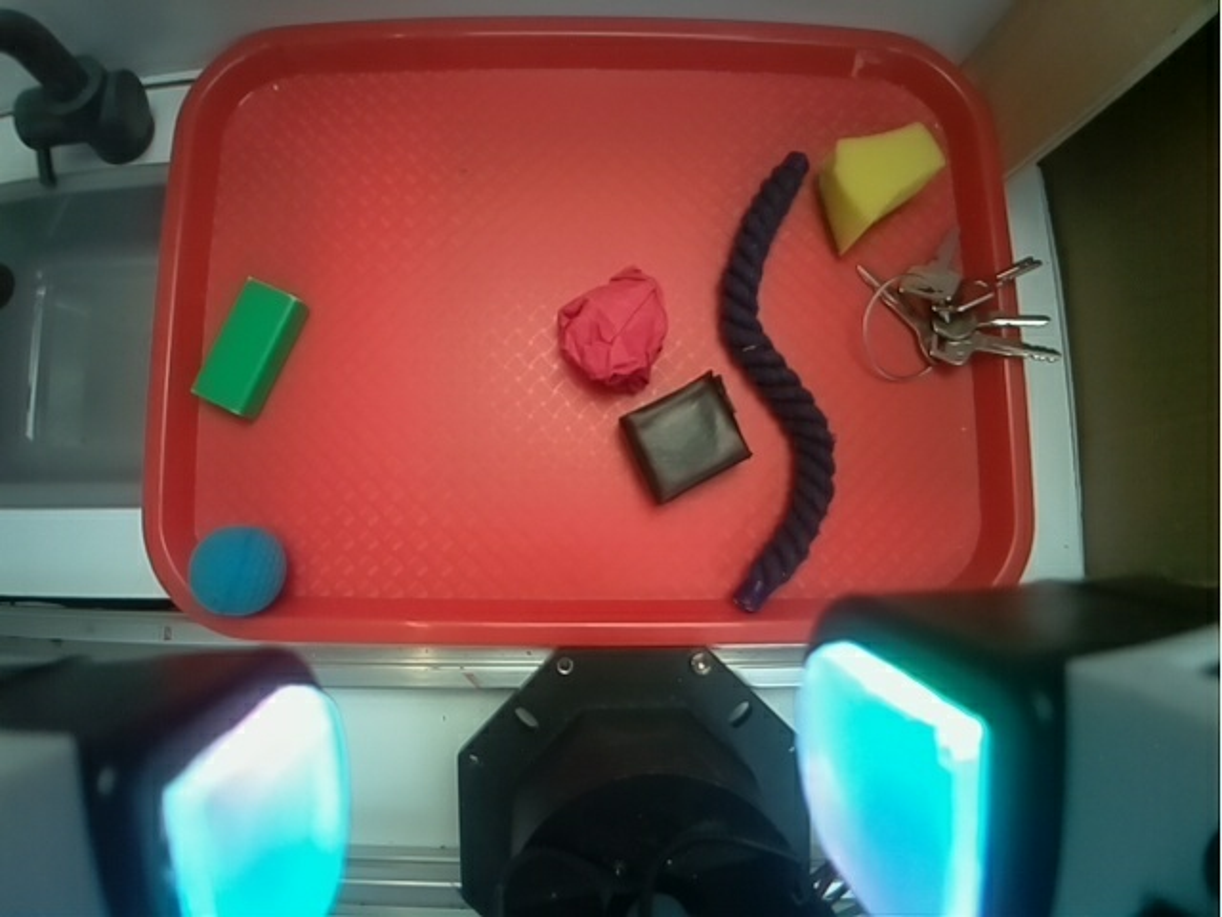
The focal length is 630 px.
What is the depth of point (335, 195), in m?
0.304
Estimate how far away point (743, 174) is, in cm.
30.8
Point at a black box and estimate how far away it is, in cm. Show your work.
Pixel: (686, 438)
Endpoints: (636, 464), (733, 413)
Size in the image = sqrt((733 - 636)^2 + (464 - 413)^2) = 110 px
Real size ≈ 4.8 cm
Distance = focal length * real size / size in the image = 630 * 4.8 / 110 = 27.5 cm
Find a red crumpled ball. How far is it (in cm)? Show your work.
Pixel: (617, 329)
Endpoints: (569, 366), (665, 311)
Size in the image = sqrt((665 - 569)^2 + (366 - 311)^2) = 111 px
Real size ≈ 4.9 cm
Distance = focal length * real size / size in the image = 630 * 4.9 / 111 = 27.8 cm
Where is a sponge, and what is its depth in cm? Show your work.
Pixel: (879, 184)
Endpoints: (841, 140), (896, 207)
Size in the image = sqrt((896 - 841)^2 + (207 - 140)^2) = 87 px
Real size ≈ 4.0 cm
Distance = focal length * real size / size in the image = 630 * 4.0 / 87 = 29.0 cm
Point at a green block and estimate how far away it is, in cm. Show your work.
Pixel: (249, 344)
Endpoints: (221, 408), (280, 290)
Size in the image = sqrt((280 - 221)^2 + (408 - 290)^2) = 132 px
Real size ≈ 6.1 cm
Distance = focal length * real size / size in the image = 630 * 6.1 / 132 = 29.1 cm
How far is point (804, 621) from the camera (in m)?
0.276
